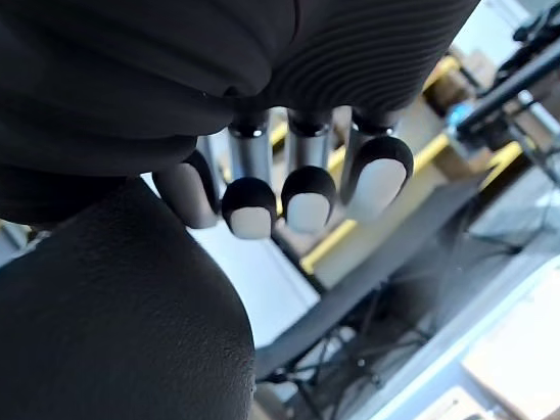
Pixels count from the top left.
Taking depth into account, pixel [73, 258] and pixel [115, 203] are 1.7 centimetres apart.
The vector from pixel [196, 103] to pixel [310, 80] has a length of 3.2 centimetres.
Pixel [115, 203] has a depth from the camera of 7.3 centimetres.
Of pixel [399, 171] and pixel [310, 80], the shallower in depth is pixel [310, 80].
The estimated distance from pixel [363, 104] to pixel [207, 271] is 6.4 centimetres.
Looking at pixel [73, 258] and pixel [363, 104], the one further back is pixel [363, 104].
Looking through the camera, pixel [207, 271] is about 8.8 centimetres away.
Pixel [196, 103] is at a depth of 6.1 centimetres.
